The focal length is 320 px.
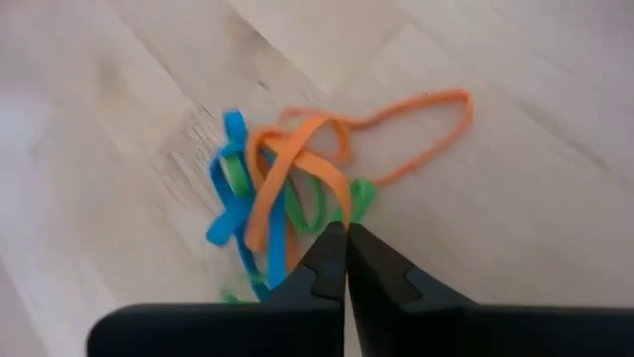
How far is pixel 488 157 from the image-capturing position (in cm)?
11.9

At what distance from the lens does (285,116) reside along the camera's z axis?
5.64 inches

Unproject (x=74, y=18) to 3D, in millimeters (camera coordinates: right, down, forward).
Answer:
(-145, -96, 189)

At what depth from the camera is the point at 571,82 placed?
0.377 feet

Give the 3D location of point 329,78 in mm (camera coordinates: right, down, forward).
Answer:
(5, -44, 140)

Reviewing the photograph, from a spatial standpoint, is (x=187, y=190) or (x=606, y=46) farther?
(x=187, y=190)

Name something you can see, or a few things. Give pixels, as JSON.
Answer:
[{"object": "orange band", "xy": [342, 187]}, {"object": "green strand", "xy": [362, 194]}]

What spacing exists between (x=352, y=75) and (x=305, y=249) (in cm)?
7.6

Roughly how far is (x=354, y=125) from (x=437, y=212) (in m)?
0.047

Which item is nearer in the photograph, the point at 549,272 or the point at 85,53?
the point at 549,272

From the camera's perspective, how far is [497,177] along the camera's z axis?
0.117m

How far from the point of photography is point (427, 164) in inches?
4.89

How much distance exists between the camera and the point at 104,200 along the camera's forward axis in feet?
0.538

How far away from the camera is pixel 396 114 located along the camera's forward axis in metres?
0.130

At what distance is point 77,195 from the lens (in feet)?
0.556

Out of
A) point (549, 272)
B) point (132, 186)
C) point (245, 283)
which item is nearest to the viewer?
point (549, 272)

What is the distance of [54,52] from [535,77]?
0.824 feet

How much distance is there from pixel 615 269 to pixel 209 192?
6.12 inches
